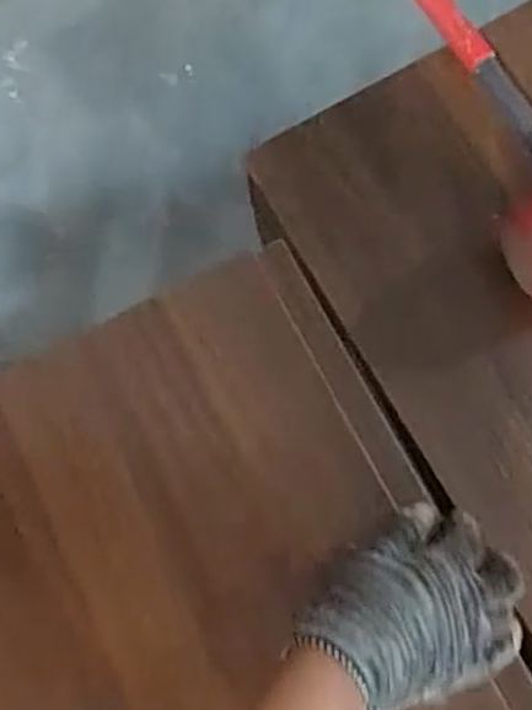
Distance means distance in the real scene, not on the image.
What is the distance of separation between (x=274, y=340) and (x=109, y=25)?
2.555ft

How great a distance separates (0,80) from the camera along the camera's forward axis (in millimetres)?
1203

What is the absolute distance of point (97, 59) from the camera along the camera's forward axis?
1172 millimetres

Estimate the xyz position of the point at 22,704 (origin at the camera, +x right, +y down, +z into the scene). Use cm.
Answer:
(-15.1, 21.7, 54.5)

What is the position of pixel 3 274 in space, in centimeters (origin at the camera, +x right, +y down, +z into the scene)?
(-35.8, -11.2, 114.1)

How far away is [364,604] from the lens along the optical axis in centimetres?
45.2

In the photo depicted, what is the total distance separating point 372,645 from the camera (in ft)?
1.45

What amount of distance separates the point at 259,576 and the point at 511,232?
0.925ft

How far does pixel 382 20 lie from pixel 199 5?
27.9cm

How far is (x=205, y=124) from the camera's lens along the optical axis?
3.995 feet

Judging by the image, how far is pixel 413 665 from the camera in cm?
45.8

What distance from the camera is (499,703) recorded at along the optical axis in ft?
1.73

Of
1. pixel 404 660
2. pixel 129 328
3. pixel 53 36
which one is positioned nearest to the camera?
pixel 404 660

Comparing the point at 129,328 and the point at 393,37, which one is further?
the point at 393,37

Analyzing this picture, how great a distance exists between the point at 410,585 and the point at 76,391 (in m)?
0.27

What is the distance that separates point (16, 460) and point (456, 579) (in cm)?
30.7

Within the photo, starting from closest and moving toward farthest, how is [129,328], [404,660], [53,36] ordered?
[404,660] < [129,328] < [53,36]

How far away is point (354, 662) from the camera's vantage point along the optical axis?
0.43 meters

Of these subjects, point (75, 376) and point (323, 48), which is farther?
point (323, 48)

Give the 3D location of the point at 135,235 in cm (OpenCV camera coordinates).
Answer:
(-17.9, -16.6, 113.4)

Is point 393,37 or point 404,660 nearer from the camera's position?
point 404,660

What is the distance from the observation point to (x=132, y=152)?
123.3 centimetres
